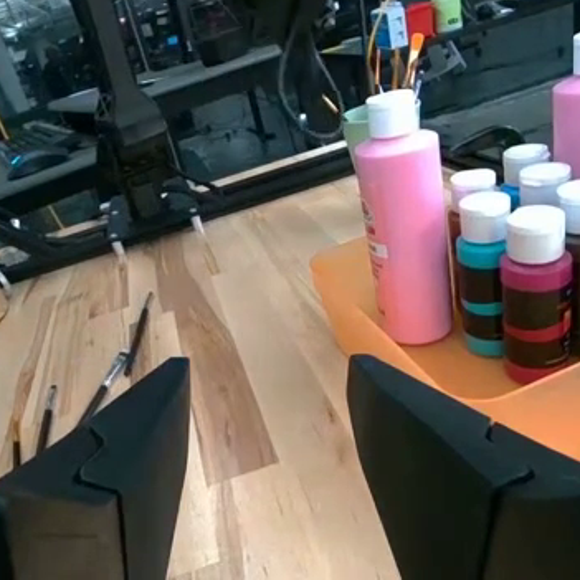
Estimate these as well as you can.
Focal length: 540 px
What size is the pink bottle located at <399, 157> along its longest edge? 16 cm.
how wide would u say the pink bottle located at <399, 157> is 4 cm.
Work out how far the pink bottle located at <399, 157> is from the camera's viewpoint. 30 cm.
